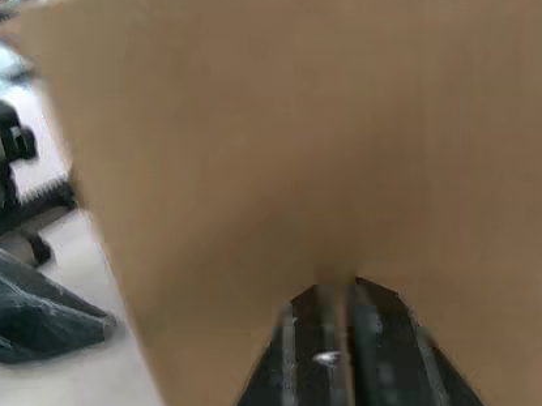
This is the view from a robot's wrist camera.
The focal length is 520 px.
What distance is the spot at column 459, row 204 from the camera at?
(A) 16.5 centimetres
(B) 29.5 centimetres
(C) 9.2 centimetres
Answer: C
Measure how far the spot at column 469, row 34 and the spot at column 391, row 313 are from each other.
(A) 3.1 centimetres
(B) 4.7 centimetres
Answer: B
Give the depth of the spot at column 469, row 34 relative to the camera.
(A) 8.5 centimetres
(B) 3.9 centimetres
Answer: A
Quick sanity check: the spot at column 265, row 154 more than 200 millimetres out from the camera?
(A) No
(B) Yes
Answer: A
